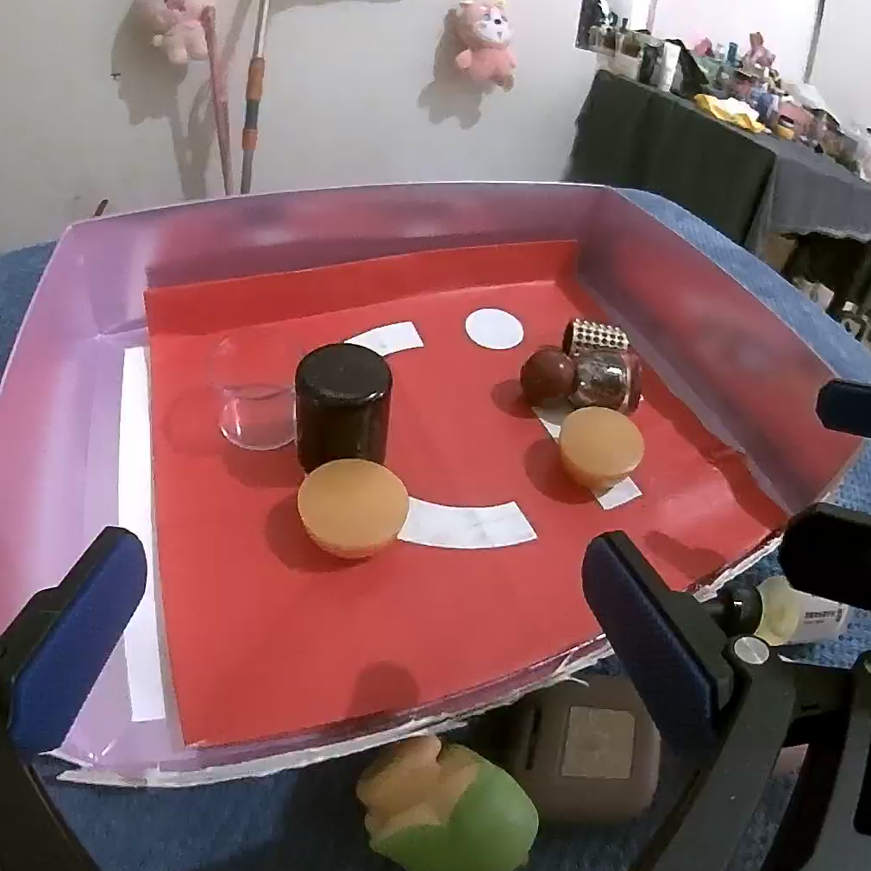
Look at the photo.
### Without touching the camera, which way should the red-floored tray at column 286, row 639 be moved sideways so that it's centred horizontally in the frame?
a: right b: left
a

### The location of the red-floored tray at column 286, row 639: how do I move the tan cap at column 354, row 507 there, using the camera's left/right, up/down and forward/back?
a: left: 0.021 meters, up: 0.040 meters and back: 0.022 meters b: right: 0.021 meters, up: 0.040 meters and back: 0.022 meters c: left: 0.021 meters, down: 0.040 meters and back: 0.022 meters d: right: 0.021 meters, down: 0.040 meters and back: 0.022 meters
c

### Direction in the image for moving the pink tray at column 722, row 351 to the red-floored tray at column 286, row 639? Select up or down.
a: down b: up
a

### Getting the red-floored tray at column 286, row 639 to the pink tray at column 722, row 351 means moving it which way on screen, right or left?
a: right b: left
a

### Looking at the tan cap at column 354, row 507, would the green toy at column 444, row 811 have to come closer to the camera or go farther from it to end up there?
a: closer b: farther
b

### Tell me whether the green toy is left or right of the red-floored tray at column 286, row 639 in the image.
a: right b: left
a

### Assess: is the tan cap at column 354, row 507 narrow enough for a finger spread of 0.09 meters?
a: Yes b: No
a

